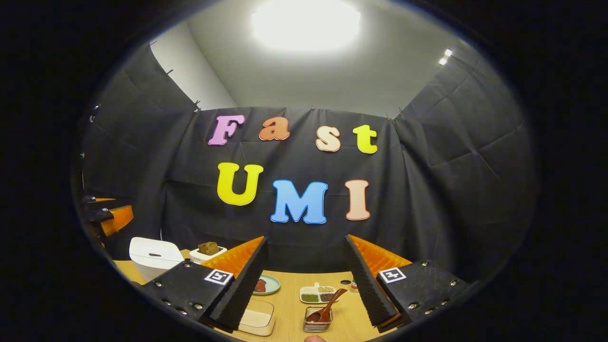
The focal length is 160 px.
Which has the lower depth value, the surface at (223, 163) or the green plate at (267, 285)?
the green plate at (267, 285)
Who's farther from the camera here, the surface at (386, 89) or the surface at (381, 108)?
the surface at (381, 108)
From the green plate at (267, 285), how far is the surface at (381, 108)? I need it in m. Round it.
roughly 3.1 m
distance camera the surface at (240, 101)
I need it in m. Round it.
roughly 2.5 m
